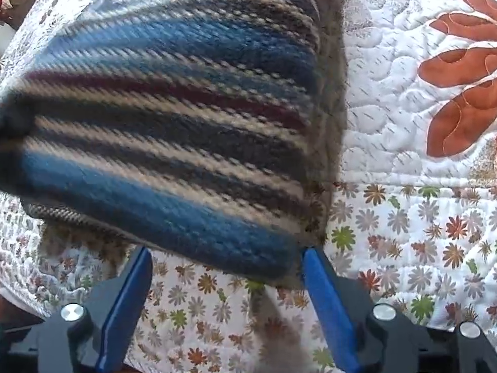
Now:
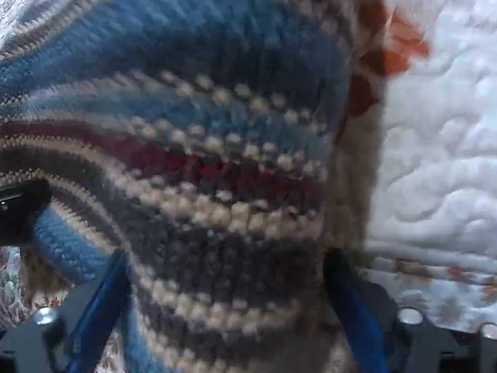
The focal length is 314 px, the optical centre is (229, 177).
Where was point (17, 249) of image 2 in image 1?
[36, 230]
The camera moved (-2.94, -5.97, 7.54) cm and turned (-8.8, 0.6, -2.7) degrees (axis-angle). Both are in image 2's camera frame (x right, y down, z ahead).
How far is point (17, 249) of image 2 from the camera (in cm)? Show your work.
In image 1: (36, 230)
Lens distortion: too large to triangulate
Depth ≈ 21.8 cm
